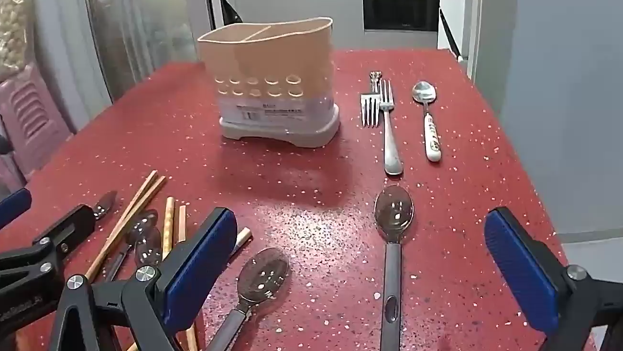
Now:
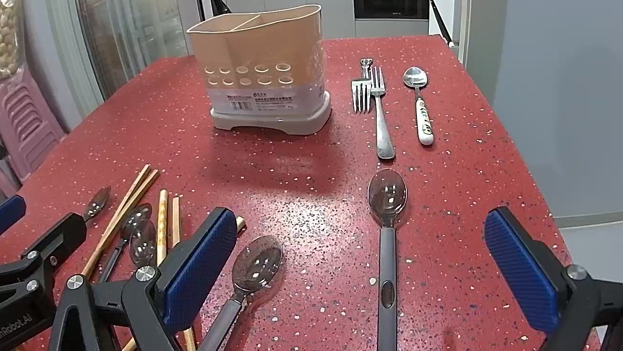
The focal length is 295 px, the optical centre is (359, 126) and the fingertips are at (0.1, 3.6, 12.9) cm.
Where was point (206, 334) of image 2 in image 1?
[209, 342]
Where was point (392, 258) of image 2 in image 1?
[397, 274]
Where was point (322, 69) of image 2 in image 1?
[332, 82]
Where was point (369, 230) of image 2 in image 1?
[374, 245]
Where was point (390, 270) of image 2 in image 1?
[394, 285]
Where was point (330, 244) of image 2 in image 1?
[336, 258]
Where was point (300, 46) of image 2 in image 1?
[310, 59]
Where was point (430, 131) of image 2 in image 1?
[438, 147]
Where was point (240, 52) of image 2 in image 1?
[250, 63]
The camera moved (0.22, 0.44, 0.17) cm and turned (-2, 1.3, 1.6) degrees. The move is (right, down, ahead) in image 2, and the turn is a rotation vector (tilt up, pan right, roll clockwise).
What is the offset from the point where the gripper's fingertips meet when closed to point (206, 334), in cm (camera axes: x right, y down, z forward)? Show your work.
Same point in image 1: (209, 342)
Lens distortion: too large to triangulate
Estimated depth ≈ 13.6 cm
Right of the camera ≈ -9.9 cm
Down from the camera ≈ 13.4 cm
Offset = (right, down, depth) - fingertips = (-9.9, 13.4, 13.6) - (0.1, 3.6, 12.9) = (-10.0, 9.8, 0.7) cm
Between the fingers? no
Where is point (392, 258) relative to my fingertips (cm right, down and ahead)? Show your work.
Same point in image 1: (397, 274)
Lens distortion: too large to triangulate
Estimated depth ≈ 18.7 cm
Right of the camera ≈ 2.3 cm
Down from the camera ≈ 9.1 cm
Offset = (right, down, depth) - fingertips = (2.3, 9.1, 18.7) - (0.1, 3.6, 12.9) = (2.2, 5.5, 5.8) cm
Between the fingers? no
